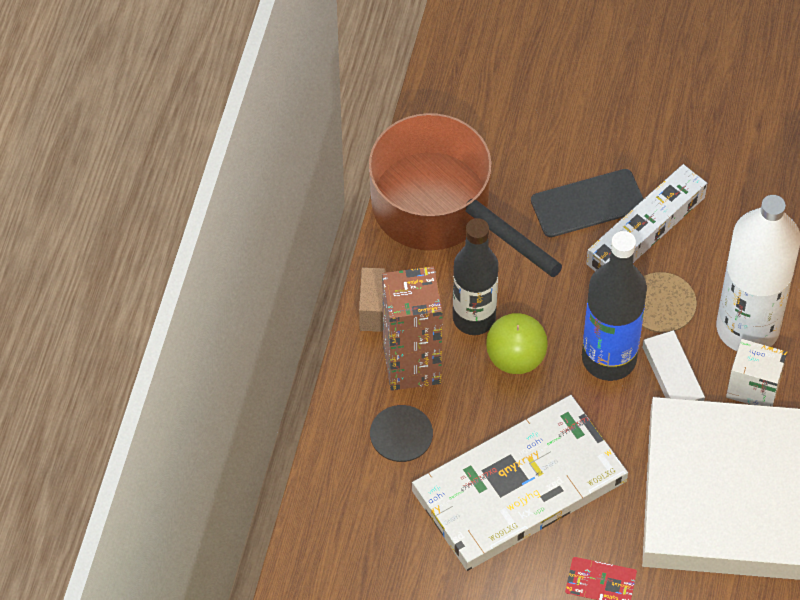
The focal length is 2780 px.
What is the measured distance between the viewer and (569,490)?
3.677 m

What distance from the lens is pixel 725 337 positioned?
380.8 cm

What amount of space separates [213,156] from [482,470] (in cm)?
56.5

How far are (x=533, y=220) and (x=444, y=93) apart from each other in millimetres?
250

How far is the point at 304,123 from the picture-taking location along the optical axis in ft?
14.338

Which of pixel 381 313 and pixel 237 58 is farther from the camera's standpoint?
pixel 237 58

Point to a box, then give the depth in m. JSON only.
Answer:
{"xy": [412, 328], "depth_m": 3.647}

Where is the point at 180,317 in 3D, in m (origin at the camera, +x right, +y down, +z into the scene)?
(-0.293, 0.023, 3.717)

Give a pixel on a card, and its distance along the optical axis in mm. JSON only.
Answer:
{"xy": [600, 580], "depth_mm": 3640}

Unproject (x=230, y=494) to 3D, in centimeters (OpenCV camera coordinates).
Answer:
(-26.7, 30.7, 438.9)

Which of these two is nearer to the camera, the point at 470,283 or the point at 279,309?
the point at 470,283

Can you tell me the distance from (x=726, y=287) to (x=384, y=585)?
0.607 m

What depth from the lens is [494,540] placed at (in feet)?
11.943

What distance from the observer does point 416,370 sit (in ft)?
12.292

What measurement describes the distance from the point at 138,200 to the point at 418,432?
136.2cm

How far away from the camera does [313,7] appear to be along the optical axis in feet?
13.909

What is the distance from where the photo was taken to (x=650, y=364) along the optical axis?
380.3cm

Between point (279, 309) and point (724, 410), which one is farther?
point (279, 309)

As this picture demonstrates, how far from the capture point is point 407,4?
518.5 cm
